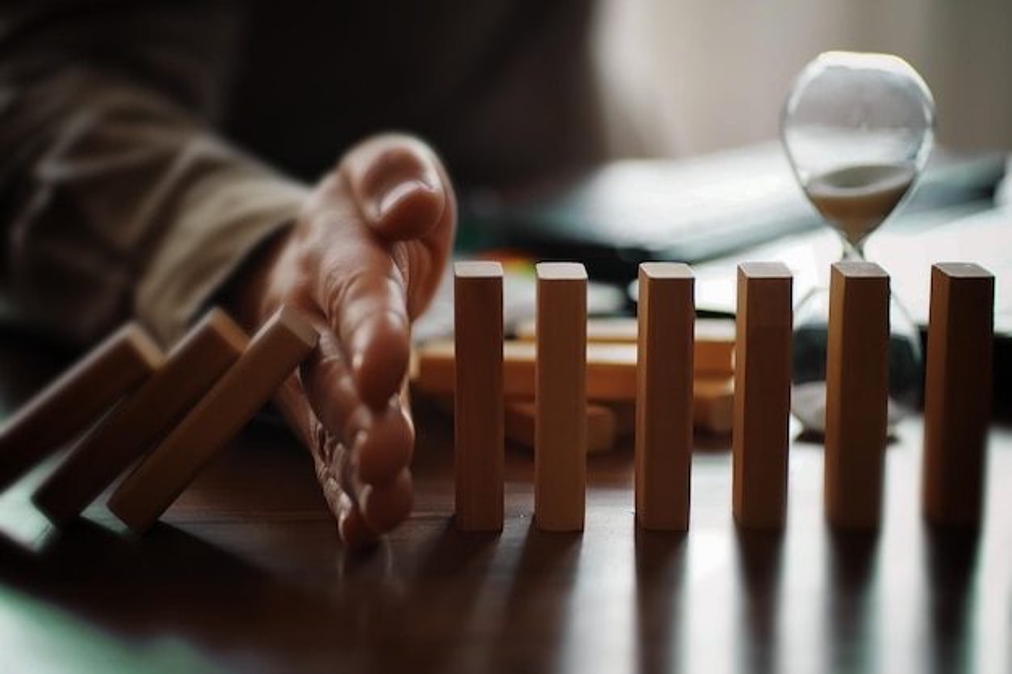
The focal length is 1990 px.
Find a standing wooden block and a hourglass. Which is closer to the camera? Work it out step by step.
Standing wooden block: at (560, 398), depth ≈ 55.9 cm
Hourglass: at (855, 194), depth ≈ 61.7 cm
Comparison: 55.9 < 61.7
Closer: standing wooden block
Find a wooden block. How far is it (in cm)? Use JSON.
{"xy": [479, 395], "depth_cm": 55.9}
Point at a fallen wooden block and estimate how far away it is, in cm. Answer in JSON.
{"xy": [214, 419], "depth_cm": 55.4}
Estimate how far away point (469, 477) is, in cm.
56.3
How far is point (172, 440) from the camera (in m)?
0.557
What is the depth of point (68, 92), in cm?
86.0
